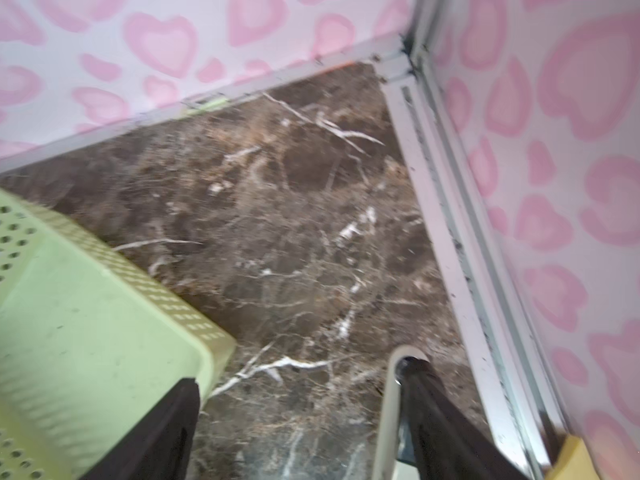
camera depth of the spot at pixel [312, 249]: 286 mm
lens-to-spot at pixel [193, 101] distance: 334 mm
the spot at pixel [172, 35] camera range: 275 mm
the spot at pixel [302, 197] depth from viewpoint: 297 mm
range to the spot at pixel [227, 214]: 298 mm
